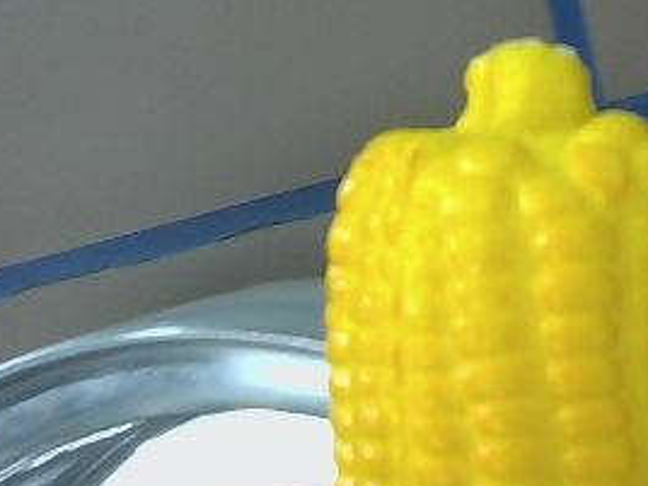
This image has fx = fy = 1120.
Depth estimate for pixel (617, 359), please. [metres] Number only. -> 0.114
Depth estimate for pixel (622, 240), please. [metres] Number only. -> 0.115
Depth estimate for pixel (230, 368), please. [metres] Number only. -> 0.216
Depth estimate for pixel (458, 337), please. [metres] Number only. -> 0.115
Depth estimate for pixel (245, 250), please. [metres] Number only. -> 0.351
